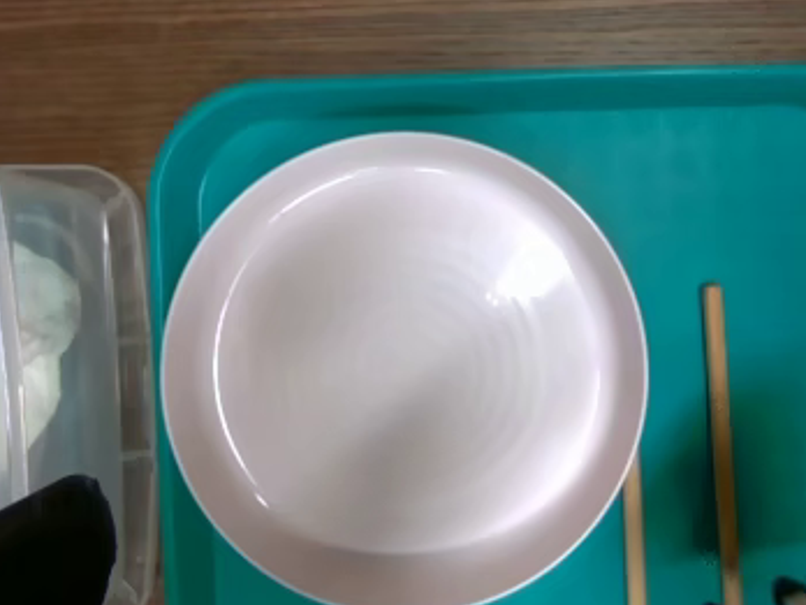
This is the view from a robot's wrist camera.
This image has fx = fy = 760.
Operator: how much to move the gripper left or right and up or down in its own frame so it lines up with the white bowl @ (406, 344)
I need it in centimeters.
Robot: It's 2.7 centimeters to the left and 9.5 centimeters down in the gripper's frame.
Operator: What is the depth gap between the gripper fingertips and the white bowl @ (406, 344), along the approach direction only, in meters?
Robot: 0.187 meters more.
